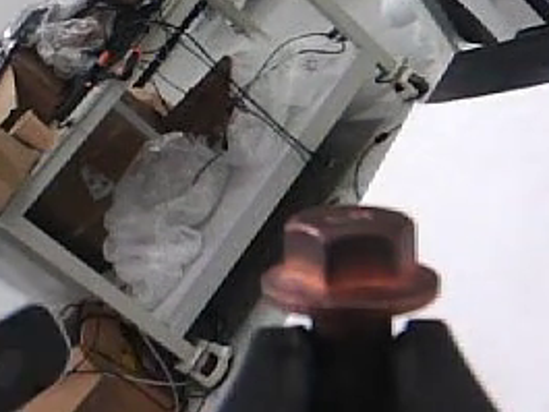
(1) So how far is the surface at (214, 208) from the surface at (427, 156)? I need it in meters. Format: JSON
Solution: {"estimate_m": 1.40}
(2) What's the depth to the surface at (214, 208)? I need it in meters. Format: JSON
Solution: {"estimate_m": 2.15}
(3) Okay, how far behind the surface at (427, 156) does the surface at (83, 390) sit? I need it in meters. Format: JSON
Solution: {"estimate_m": 1.28}
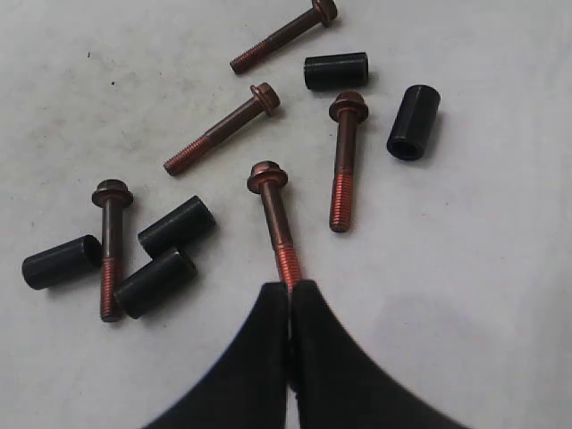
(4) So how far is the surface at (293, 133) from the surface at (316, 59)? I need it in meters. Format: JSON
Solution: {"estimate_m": 0.04}
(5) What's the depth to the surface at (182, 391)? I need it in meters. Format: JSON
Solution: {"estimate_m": 0.18}
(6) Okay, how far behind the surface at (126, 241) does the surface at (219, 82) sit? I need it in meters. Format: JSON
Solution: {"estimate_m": 0.05}
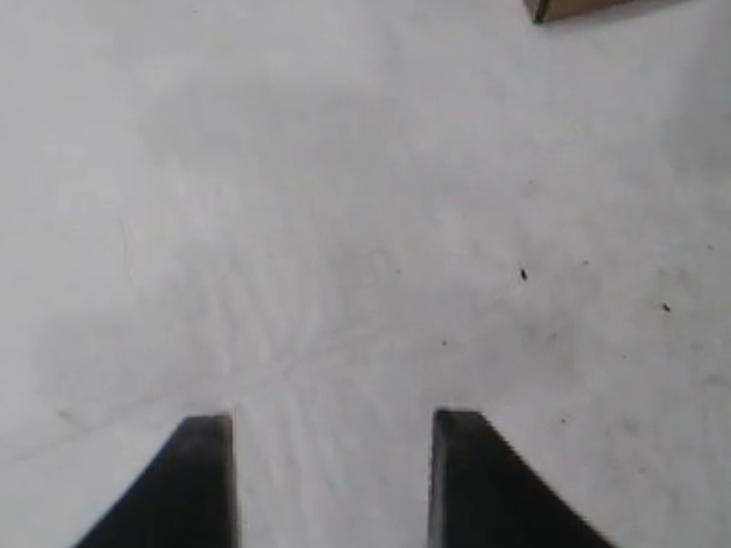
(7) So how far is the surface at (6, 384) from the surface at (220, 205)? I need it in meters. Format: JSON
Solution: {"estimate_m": 0.09}
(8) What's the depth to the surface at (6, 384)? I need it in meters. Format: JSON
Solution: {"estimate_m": 0.30}
